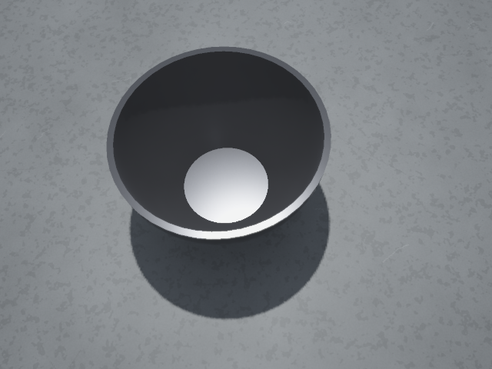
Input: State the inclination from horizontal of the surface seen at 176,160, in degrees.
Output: 51
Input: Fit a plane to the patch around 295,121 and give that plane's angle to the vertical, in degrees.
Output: 25
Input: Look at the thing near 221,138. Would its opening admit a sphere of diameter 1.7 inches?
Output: Yep
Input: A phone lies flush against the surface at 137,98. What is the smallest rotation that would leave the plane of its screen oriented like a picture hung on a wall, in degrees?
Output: 8
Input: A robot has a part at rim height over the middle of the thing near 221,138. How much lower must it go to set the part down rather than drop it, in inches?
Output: 1.9
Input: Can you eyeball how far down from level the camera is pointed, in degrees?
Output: 63
